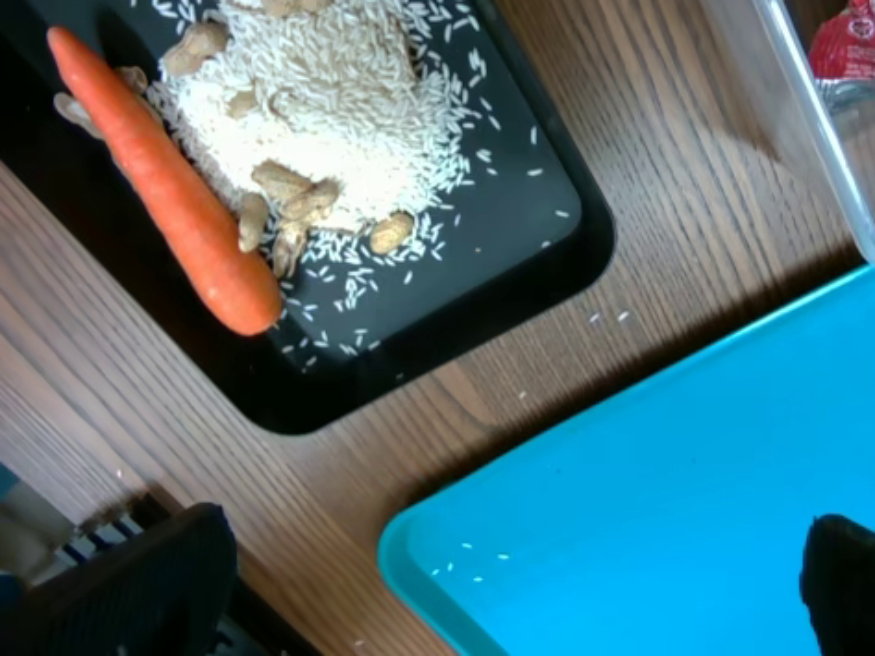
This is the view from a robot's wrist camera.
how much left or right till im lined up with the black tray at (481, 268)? 1.7cm left
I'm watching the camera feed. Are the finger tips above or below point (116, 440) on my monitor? Below
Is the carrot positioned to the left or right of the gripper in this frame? Left
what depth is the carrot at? 24.3cm
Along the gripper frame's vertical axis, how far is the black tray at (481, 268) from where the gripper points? 2.8cm down
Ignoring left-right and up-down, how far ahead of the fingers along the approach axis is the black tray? 19.4cm
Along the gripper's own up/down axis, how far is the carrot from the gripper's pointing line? 2.0cm up
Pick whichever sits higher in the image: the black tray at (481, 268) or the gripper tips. The black tray at (481, 268)
